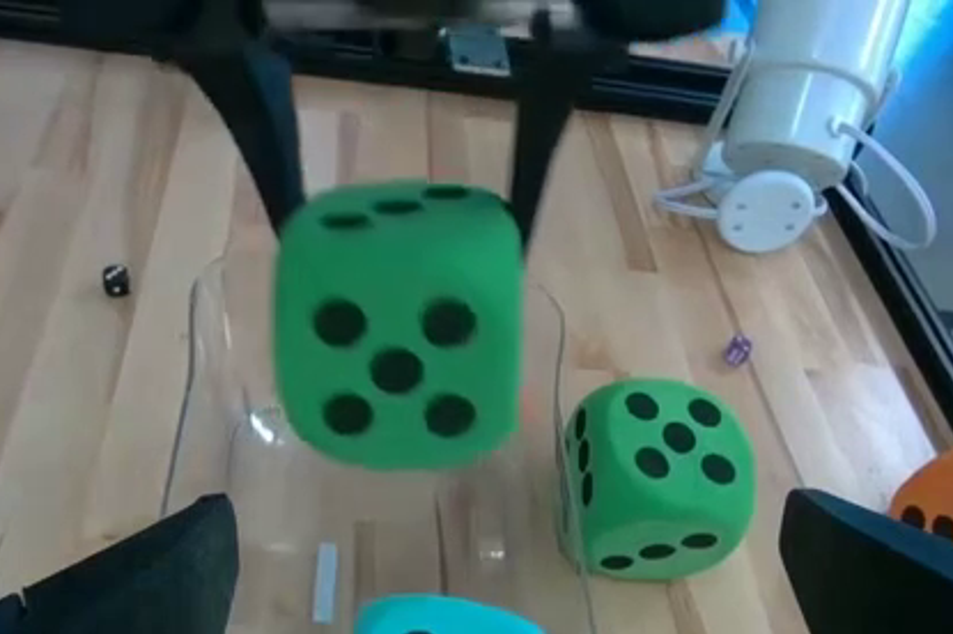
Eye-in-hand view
(1) Wiping the photo from its left edge toward its right edge, which gets reached sooner, the green die at <400, 265> or the small black die at <113, 274>?
1) the small black die
2) the green die
Solution: 1) the small black die
(2) If the small black die at <113, 274> is the target, which direction of camera turn would correct the aim, left or right?
1) left
2) right
Solution: 1) left
